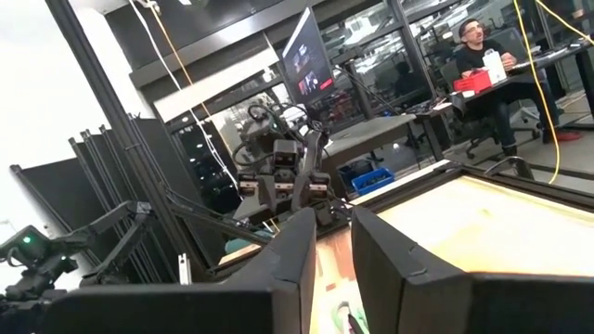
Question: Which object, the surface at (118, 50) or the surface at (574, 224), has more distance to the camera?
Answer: surface at (118, 50)

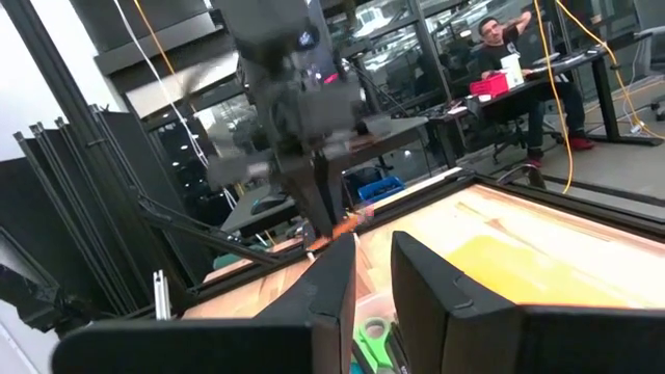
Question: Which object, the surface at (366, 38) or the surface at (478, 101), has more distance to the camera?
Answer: surface at (366, 38)

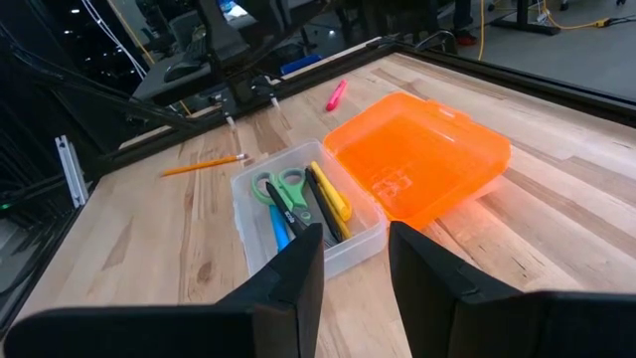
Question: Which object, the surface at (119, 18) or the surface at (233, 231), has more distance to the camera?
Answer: surface at (119, 18)

